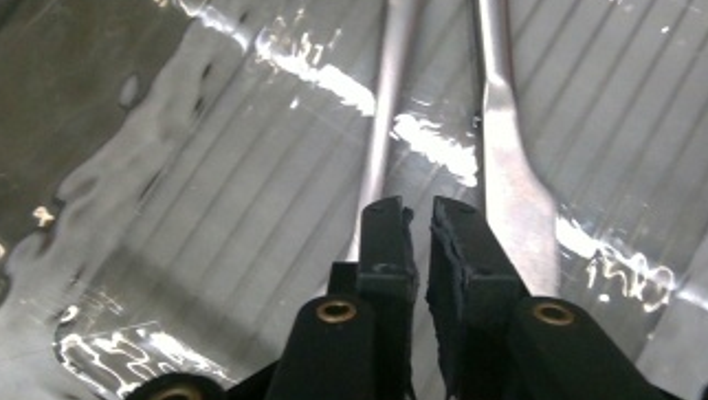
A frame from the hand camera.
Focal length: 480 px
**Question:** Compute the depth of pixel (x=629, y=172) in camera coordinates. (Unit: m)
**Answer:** 0.141

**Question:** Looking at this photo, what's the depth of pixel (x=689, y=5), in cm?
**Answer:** 14.8

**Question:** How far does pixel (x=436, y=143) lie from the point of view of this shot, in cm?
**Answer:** 14.5

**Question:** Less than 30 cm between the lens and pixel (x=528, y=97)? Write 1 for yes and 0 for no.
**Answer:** 1

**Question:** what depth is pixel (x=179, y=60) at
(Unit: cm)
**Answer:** 15.0

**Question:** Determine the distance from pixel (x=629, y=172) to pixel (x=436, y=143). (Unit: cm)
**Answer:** 5.9

